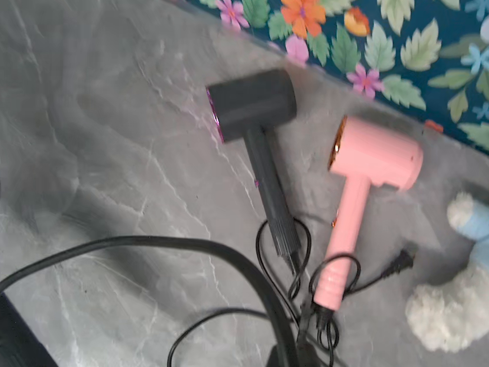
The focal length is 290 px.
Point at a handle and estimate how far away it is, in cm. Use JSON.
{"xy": [281, 222], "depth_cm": 38.3}
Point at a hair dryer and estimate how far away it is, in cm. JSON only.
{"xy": [252, 102], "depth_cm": 38.1}
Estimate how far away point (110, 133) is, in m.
0.435
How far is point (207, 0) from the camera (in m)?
0.465
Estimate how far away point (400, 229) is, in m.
0.423
